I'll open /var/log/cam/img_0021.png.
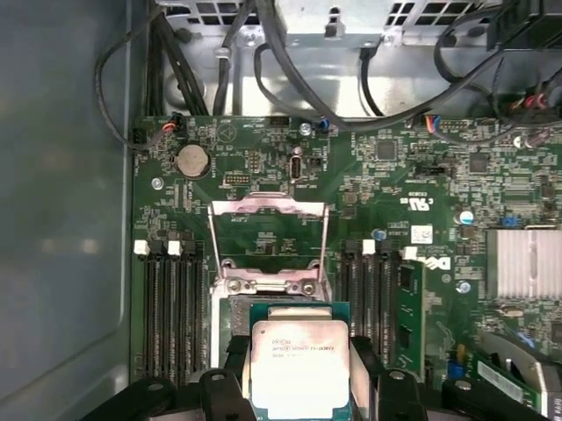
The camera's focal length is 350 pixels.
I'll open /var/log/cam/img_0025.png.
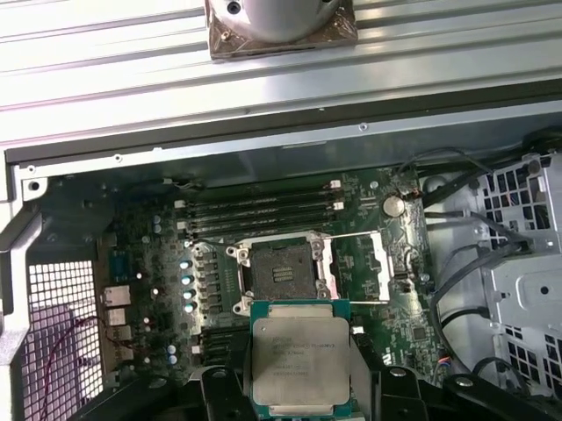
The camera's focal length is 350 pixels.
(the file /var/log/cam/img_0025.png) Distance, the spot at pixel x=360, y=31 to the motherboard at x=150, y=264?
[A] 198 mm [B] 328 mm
[B] 328 mm
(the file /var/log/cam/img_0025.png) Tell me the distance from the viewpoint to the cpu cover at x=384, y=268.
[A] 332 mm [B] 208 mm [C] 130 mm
[A] 332 mm
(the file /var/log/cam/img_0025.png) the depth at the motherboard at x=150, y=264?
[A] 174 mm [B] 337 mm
[B] 337 mm
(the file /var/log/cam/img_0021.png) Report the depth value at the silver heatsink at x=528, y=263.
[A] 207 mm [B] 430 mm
[A] 207 mm
